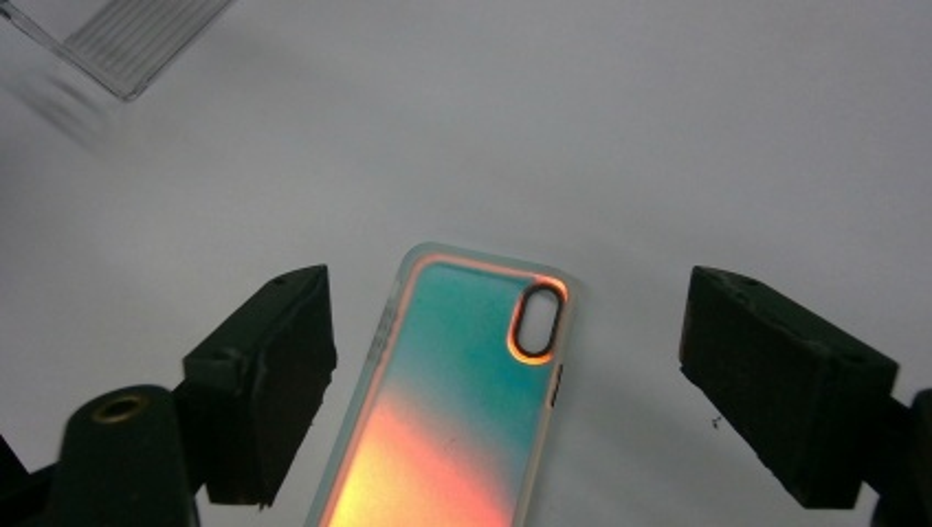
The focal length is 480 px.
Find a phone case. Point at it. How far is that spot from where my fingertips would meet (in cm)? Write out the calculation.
Where the fingertips would meet: pixel (503, 290), depth ≈ 11.2 cm
Phone case: pixel (436, 455), depth ≈ 17.6 cm
Ahead = object depth - fingertip depth = 17.6 - 11.2 = 6.4 cm
Right of the fingertips ≈ -1.9 cm
Down from the fingertips ≈ 6.5 cm
Distance = √(ahead² + right² + down²) = √(6.4² + (-1.9)² + 6.5²) = 9.3 cm
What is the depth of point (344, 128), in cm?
24.7
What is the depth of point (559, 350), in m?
0.181
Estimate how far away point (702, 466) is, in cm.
15.8
